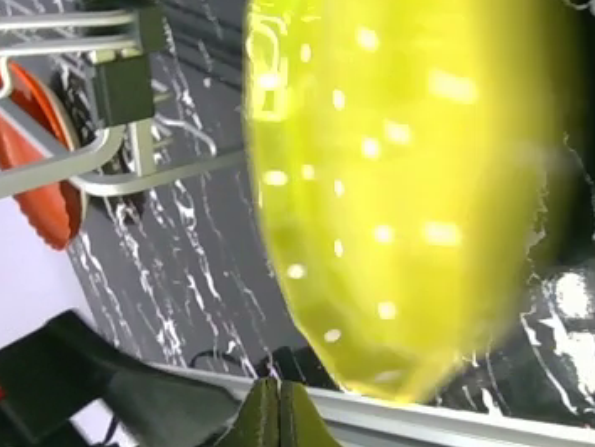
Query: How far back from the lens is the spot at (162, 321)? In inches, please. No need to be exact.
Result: It's about 24 in away.
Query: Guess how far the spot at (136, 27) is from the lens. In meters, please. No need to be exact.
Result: I'd estimate 0.28 m.
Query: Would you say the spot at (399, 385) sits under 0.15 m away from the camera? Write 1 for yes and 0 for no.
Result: 0
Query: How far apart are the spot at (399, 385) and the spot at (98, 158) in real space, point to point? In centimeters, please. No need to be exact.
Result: I'd say 18 cm.
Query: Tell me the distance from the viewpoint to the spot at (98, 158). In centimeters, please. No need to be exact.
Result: Depth: 32 cm.
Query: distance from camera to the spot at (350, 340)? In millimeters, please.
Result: It's 249 mm away.
